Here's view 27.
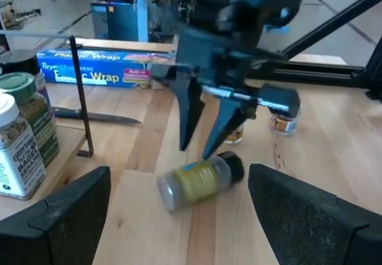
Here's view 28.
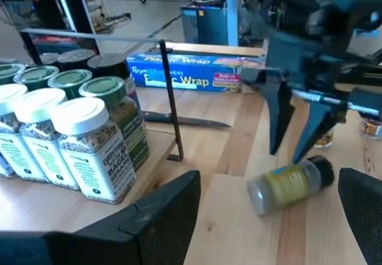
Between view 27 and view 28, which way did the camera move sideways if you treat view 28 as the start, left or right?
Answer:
Right.
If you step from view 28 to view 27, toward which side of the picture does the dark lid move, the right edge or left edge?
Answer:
Left edge.
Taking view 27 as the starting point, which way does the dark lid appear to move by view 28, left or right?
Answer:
Right.
